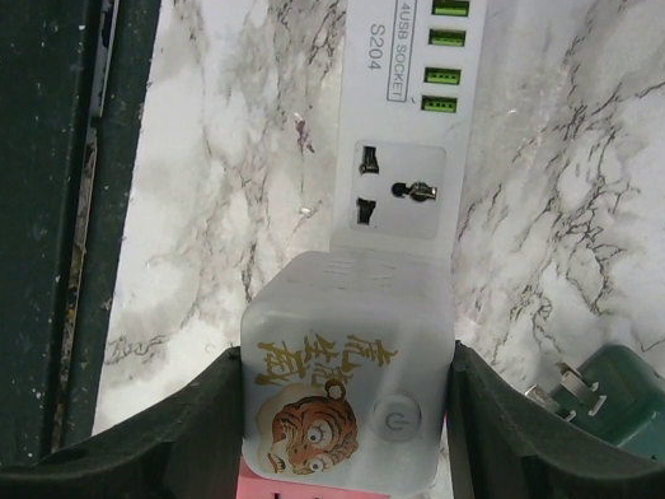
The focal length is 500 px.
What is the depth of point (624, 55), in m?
0.190
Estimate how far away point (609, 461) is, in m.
0.065
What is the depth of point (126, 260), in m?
0.250
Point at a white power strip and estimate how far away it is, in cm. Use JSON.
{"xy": [412, 35], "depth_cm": 17.3}
